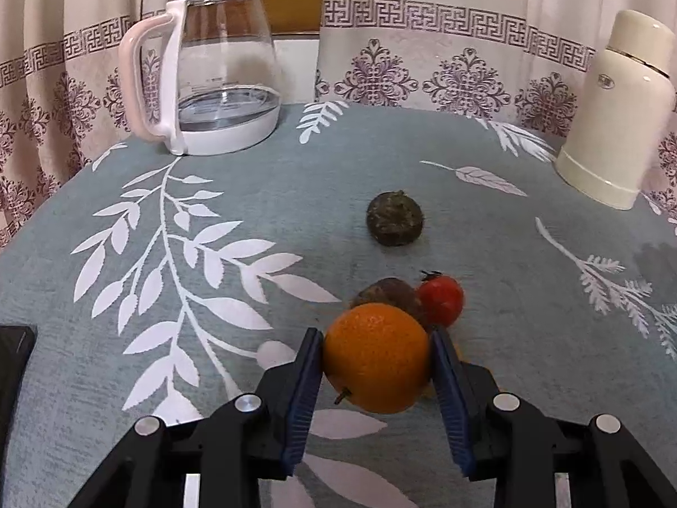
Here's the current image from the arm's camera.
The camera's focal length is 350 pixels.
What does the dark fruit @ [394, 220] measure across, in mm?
40
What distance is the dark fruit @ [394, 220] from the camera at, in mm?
236
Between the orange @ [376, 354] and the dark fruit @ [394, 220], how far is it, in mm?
143
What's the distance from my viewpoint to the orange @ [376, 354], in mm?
105
